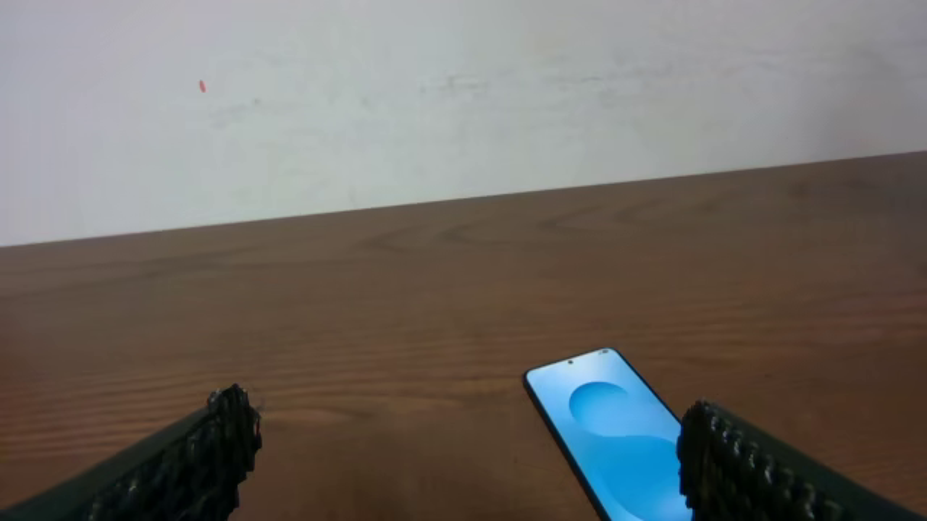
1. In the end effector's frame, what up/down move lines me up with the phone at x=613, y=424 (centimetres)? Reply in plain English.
For the arm to point straight at the phone at x=613, y=424, its up/down shift in the gripper's own frame is 14.7 centimeters down.
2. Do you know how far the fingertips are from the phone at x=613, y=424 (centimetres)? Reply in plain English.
The distance separating the phone at x=613, y=424 from the fingertips is 22.6 centimeters.
